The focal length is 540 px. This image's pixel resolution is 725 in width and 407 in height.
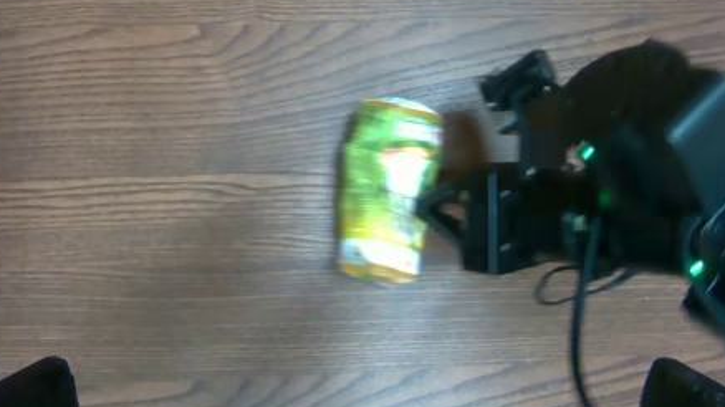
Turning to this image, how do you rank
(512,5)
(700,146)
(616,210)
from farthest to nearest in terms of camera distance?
(512,5) > (616,210) > (700,146)

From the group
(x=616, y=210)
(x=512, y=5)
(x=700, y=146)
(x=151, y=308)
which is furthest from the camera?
(x=512, y=5)

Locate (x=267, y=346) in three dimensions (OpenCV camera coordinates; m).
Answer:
(-0.076, 0.114, 0.426)

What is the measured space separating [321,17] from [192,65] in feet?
0.368

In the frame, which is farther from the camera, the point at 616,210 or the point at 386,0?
the point at 386,0

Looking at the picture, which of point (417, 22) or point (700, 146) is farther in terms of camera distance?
point (417, 22)

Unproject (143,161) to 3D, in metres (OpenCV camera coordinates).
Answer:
(-0.176, -0.034, 0.424)

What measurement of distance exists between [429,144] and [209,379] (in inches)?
9.91

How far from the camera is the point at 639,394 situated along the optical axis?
8.8 centimetres

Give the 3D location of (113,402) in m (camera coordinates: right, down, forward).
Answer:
(-0.196, 0.157, 0.416)

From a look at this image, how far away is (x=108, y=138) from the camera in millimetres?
423

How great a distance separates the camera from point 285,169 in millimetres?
432

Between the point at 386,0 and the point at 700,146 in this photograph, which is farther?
the point at 386,0

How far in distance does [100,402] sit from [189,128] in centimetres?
22.8

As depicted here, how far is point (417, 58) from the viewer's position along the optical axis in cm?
44.3

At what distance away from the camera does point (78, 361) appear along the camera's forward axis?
0.415 meters

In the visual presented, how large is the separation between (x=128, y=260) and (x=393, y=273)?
20.9 cm

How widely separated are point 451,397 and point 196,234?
0.798 ft

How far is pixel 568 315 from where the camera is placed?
44.6cm

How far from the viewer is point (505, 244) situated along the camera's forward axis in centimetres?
32.7

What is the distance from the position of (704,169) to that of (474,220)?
5.25 inches

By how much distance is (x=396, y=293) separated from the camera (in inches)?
17.14

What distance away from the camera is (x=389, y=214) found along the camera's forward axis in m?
0.398
